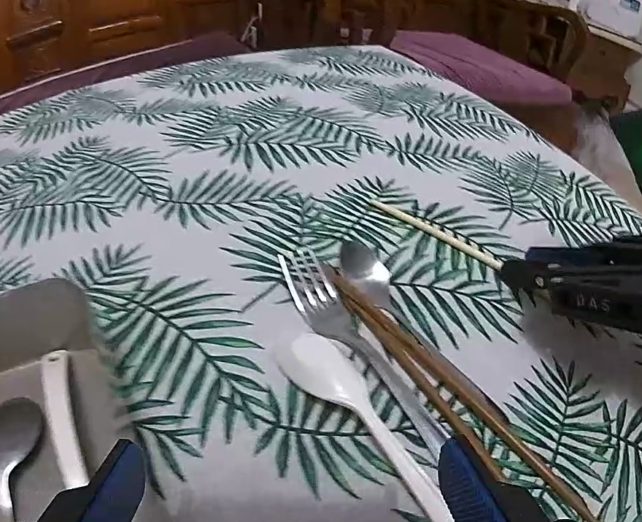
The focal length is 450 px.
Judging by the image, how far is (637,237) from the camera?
24.1 cm

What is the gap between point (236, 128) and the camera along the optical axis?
0.438 meters

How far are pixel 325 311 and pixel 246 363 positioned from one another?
5.7cm

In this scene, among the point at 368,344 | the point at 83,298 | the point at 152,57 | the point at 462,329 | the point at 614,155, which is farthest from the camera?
the point at 614,155

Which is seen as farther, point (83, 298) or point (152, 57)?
point (152, 57)

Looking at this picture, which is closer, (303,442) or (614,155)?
(303,442)

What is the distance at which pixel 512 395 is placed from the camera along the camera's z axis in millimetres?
222

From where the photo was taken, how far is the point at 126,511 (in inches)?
3.57

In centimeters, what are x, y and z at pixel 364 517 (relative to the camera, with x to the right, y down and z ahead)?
(2.0, 10.9, 17.0)

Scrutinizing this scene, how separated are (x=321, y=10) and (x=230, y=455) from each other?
2.556 ft

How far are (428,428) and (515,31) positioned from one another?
57.23 inches

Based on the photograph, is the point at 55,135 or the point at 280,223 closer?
the point at 280,223

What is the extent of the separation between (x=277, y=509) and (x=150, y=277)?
16.6cm

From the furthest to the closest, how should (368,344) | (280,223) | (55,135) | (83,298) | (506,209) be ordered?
(55,135)
(506,209)
(280,223)
(368,344)
(83,298)

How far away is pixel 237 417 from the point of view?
20.2cm

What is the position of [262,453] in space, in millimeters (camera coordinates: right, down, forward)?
(-26, 87, 190)

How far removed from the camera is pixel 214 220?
12.52 inches

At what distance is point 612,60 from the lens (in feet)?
4.152

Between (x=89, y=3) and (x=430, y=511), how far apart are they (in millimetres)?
1325

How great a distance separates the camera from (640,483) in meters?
0.180

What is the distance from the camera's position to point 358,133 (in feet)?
1.450

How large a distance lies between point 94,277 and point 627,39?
1.846 m

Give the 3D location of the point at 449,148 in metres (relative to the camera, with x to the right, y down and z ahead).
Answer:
(0.130, -0.116, 0.434)
